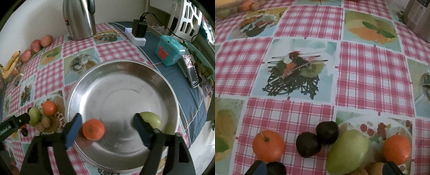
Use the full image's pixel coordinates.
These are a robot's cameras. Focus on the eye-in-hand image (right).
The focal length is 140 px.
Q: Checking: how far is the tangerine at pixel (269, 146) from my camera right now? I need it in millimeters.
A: About 131 millimeters.
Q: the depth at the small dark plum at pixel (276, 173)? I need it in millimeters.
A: About 124 millimeters.
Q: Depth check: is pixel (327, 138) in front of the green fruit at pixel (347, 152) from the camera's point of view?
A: No.
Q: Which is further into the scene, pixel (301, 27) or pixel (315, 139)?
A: Pixel (301, 27).
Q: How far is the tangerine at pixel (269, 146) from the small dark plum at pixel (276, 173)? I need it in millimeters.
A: About 31 millimeters.
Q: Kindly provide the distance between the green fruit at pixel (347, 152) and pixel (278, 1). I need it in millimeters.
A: About 393 millimeters.
